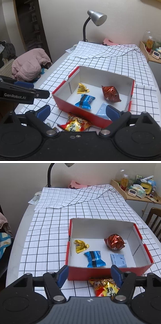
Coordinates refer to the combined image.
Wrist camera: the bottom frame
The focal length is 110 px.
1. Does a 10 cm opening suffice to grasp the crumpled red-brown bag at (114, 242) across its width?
Yes.
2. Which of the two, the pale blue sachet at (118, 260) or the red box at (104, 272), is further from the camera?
The pale blue sachet.
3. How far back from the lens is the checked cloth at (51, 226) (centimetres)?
Roughly 52.5 cm.
